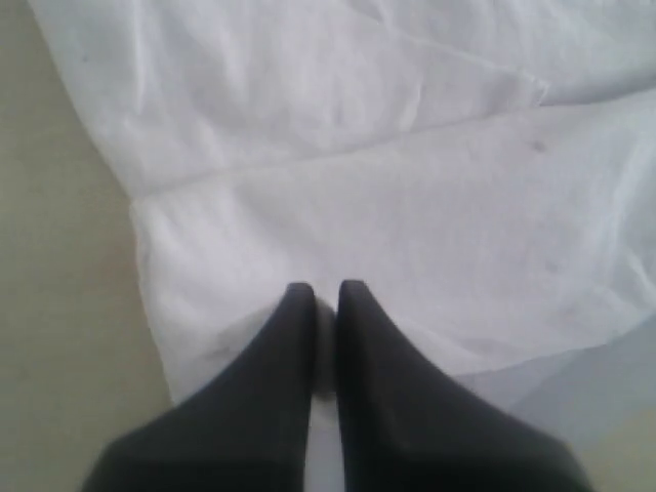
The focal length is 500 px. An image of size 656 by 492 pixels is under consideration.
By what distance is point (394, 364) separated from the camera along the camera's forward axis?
8.6cm

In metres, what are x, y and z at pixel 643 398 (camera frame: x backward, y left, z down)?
(-0.274, -0.170, 0.094)

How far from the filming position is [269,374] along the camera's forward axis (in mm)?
84

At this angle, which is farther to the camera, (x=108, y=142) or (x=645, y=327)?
(x=645, y=327)

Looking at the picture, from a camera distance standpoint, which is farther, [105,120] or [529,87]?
[529,87]

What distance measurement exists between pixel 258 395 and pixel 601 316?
0.22m

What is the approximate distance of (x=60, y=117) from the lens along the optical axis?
0.519 feet

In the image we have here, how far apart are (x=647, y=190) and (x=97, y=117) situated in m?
0.24

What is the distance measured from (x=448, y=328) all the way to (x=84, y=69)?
6.69 inches

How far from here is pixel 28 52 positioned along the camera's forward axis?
0.15 m

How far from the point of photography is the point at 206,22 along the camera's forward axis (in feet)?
0.55

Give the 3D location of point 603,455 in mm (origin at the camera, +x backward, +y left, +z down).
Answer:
(-269, -146, 123)

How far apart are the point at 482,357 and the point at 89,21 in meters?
0.20

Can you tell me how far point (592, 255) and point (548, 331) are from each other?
41 mm

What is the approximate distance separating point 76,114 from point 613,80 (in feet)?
0.74

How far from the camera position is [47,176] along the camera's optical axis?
0.522ft

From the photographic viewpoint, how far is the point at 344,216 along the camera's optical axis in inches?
7.68

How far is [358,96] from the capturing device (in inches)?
7.53

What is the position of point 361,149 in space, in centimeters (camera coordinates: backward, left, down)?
(-19.6, -1.4, -2.9)

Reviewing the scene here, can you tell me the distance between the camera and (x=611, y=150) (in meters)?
0.23

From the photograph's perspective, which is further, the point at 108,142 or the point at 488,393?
the point at 488,393
